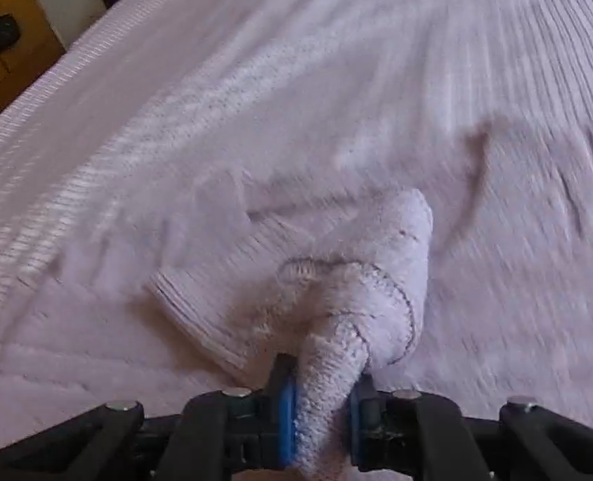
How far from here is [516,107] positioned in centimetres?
30.3

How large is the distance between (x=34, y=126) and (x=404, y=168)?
2.255 ft

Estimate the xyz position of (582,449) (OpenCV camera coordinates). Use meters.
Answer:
(0.047, 0.035, 0.073)

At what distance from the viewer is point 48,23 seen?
2347 mm

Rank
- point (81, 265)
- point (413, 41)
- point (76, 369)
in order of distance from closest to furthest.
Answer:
1. point (76, 369)
2. point (81, 265)
3. point (413, 41)

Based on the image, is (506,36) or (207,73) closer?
(506,36)

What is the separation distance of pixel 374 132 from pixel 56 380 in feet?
0.839

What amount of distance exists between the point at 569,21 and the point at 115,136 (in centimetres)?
46.3

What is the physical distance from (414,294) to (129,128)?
0.461m

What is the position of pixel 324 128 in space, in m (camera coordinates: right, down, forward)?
(0.020, -0.081, 0.374)

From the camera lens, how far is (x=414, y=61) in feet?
1.308

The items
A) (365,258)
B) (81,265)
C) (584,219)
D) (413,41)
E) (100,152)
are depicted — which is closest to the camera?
(365,258)

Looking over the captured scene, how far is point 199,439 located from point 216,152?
35.4 centimetres

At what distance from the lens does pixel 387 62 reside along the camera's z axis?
41.2 cm

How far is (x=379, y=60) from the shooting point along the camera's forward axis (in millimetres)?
421

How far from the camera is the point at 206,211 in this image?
0.342 m

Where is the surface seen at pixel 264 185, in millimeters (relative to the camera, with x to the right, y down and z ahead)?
(-21, -36, 340)

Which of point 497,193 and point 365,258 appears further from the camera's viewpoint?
point 497,193

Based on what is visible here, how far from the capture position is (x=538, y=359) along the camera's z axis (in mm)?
183

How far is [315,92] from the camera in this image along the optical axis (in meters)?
0.423

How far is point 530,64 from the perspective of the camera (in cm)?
33.4

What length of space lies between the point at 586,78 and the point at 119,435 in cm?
34.1

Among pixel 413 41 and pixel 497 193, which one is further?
pixel 413 41
